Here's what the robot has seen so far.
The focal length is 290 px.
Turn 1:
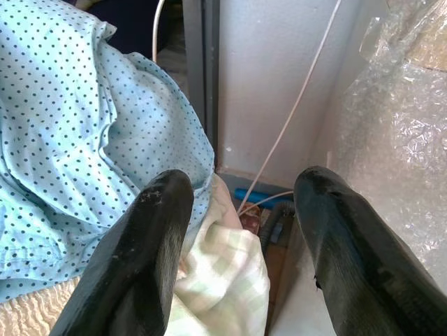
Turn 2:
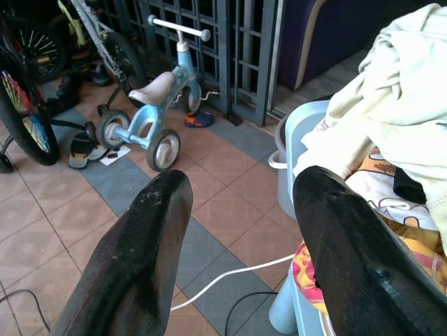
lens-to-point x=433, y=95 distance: 218 millimetres
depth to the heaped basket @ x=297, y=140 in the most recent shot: 384 millimetres
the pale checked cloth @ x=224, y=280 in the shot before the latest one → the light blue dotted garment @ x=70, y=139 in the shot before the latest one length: 148 millimetres
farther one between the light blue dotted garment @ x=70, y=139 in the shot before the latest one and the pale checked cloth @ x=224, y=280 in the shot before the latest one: The pale checked cloth
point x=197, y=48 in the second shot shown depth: 1341 millimetres
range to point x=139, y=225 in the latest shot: 66 millimetres
